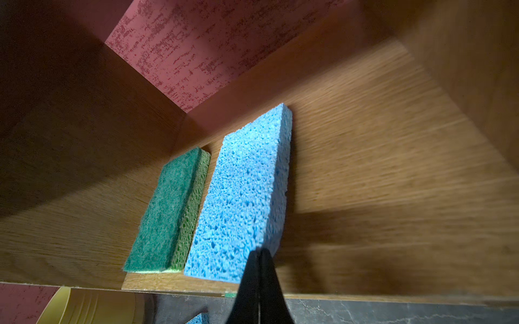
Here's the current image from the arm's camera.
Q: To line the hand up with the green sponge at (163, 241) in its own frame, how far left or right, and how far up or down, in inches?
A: 3.1 in left, then 1.7 in down
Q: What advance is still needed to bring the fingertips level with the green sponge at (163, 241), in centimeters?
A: 5.0 cm
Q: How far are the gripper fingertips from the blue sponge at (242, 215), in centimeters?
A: 2.8 cm
